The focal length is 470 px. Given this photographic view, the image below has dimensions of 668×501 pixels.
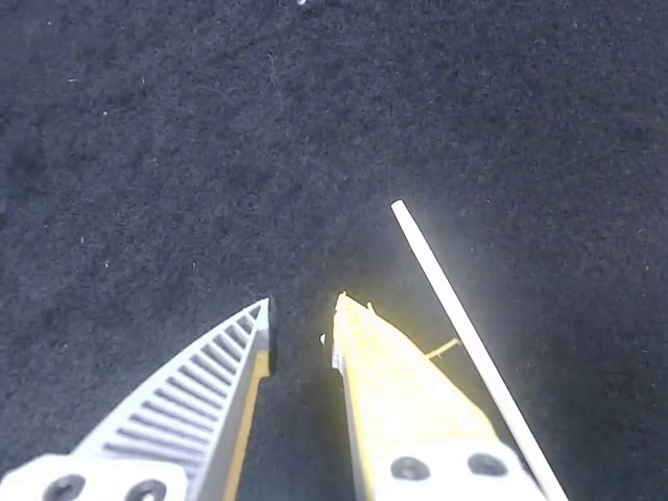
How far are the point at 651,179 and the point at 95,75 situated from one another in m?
0.236

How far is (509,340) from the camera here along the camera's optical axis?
0.589ft

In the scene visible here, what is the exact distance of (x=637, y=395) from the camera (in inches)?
7.07

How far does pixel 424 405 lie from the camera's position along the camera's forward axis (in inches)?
3.68

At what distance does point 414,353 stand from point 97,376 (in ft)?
0.363

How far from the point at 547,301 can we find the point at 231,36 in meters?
0.169

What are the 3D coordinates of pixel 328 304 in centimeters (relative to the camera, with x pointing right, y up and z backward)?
(-0.2, -2.1, -17.5)

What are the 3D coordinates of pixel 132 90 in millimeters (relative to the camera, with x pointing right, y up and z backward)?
(-80, 63, -188)

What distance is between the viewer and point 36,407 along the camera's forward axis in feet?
0.506

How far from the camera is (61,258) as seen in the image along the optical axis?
0.168m

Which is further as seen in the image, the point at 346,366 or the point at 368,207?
the point at 368,207

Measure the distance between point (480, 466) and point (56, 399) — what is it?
13.9cm

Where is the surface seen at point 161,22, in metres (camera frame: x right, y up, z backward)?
(-0.072, 0.094, -0.197)

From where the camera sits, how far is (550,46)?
0.711 ft

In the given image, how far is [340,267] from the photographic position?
0.179 m

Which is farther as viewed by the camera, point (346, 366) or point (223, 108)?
point (223, 108)

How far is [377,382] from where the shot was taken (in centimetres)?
10.2

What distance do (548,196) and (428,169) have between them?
5.2cm

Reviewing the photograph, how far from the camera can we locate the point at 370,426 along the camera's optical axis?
0.088m

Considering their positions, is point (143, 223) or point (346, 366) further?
point (143, 223)

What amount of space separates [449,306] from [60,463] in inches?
5.46
